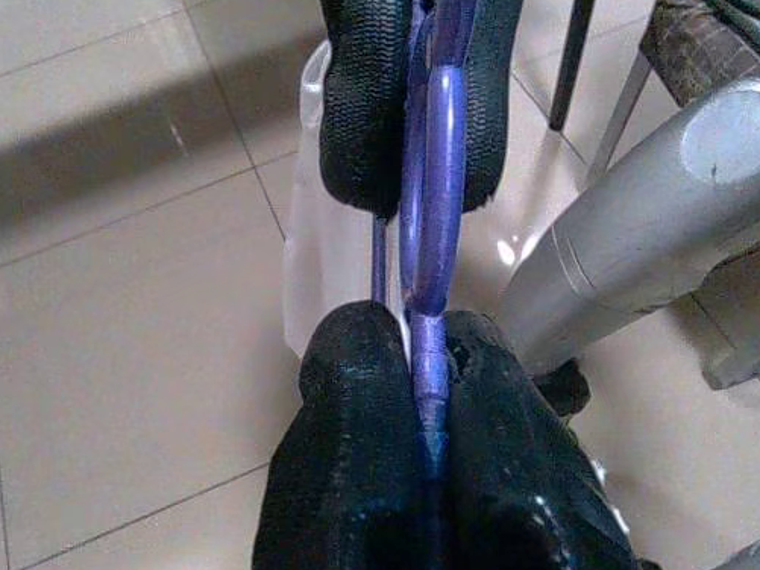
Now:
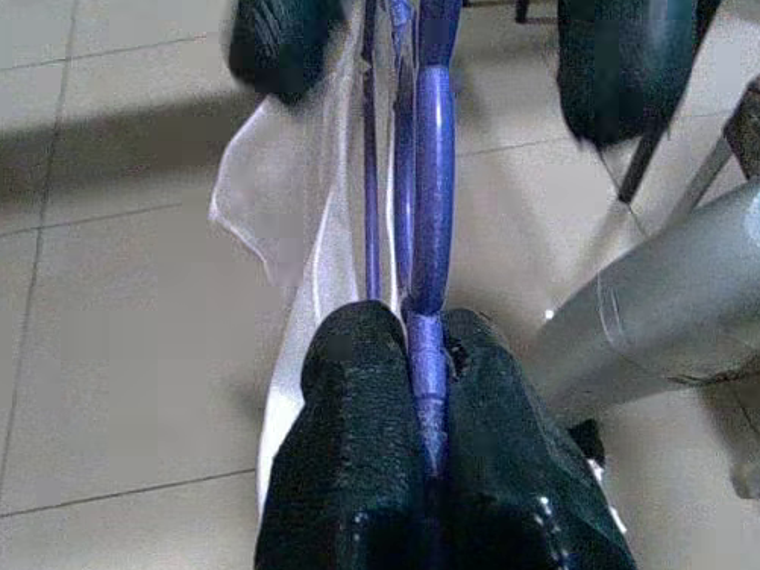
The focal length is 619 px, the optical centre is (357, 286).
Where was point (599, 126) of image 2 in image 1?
moved
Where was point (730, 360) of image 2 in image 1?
[687, 285]
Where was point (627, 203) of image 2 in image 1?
[559, 131]
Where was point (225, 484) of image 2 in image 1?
[233, 488]
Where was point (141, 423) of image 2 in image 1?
[133, 448]
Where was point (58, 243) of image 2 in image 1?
[2, 285]
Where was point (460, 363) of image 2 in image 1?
on the gripper
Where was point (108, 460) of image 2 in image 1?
[109, 491]
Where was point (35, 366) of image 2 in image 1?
[11, 415]
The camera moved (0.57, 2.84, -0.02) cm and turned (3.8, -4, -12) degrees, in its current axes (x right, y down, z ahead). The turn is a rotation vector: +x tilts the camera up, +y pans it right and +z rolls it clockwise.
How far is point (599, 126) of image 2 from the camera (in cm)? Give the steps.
In image 1: it moved, so can't triangulate
Depth by eye ≈ 8.3 cm
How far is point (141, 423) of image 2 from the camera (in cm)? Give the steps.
In image 1: (133, 448)
Lens distortion: small
Corrected for the turn = (133, 448) rotated by (-3.8, 4, 12) degrees = (145, 442)
Parallax in y = 442 - 423 = 19 px
Pixels from centre = 442 - 286 = 156 px
Depth = (focal length × move down - pixels from centre × move ahead) / parallax = (619 × 2.84 - 156 × (-0.02)) / 19 = (1757.96 - (-3.12)) / 19 = 1761.08 / 19 = 92.7 cm
